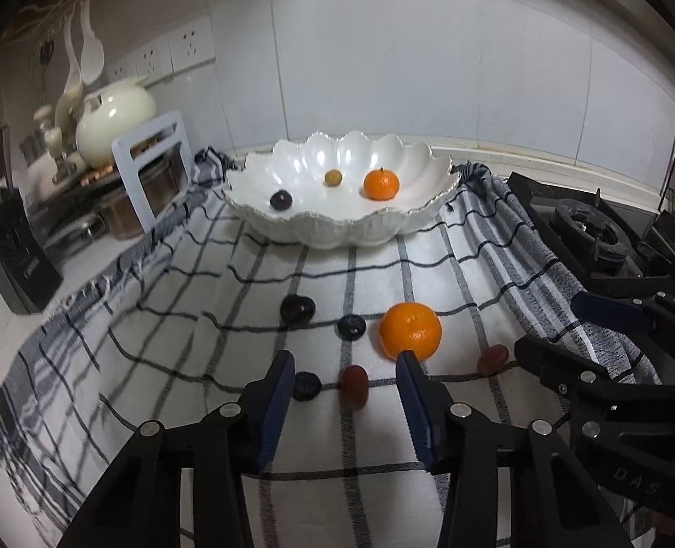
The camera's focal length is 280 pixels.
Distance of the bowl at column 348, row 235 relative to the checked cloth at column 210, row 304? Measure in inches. 5.6
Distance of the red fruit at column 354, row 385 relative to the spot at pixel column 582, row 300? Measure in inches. 6.3
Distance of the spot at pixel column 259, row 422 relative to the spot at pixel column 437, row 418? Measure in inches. 2.1
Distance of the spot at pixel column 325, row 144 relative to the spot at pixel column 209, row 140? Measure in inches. 9.0
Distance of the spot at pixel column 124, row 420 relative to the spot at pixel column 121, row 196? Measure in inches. 12.8
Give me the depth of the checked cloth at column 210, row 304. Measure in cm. 24.5
